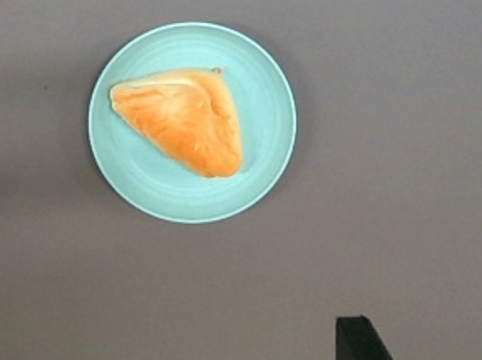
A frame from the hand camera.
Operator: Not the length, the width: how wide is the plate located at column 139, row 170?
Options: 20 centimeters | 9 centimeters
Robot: 20 centimeters
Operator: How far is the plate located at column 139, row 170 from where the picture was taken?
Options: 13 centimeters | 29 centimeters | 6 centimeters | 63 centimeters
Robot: 63 centimeters
